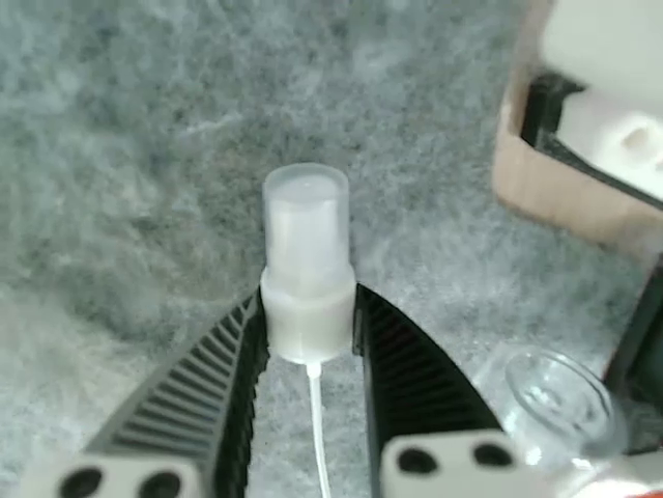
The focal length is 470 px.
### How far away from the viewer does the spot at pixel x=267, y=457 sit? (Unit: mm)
Roughly 170mm.

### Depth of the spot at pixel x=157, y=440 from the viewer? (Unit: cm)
Roughly 8.3cm.

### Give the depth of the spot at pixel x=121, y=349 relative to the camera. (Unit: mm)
Roughly 128mm.

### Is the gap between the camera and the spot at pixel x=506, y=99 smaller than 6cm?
No.

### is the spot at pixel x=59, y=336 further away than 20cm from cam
No.

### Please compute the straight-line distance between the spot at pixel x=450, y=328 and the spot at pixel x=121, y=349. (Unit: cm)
Roughly 9.3cm.

